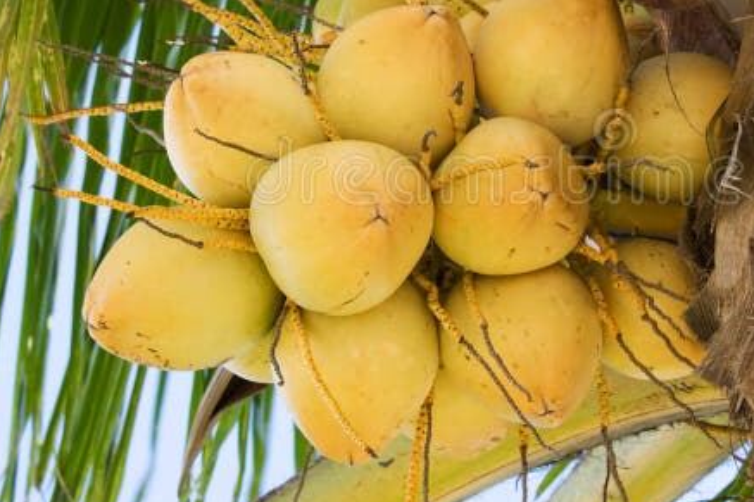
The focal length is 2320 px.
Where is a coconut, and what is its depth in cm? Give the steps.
Location: (178, 297)
Opposite edges: (87, 294), (280, 301)
Span in pixels = √((280 − 87)² + (301 − 294)²) = 193 px
Real span ≈ 20.5 cm
Depth = focal length × real span ÷ span in pixels = 2320 × 20.5 ÷ 193 = 246.4 cm
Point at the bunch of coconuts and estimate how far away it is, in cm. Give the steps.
Location: (421, 211)
Opposite edges: (90, 288), (706, 144)
Span in pixels = √((706 − 90)² + (288 − 144)²) = 633 px
Real span ≈ 69.2 cm
Depth = focal length × real span ÷ span in pixels = 2320 × 69.2 ÷ 633 = 253.6 cm
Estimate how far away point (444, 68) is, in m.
2.543
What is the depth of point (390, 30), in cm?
254.8
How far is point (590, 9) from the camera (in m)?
2.606
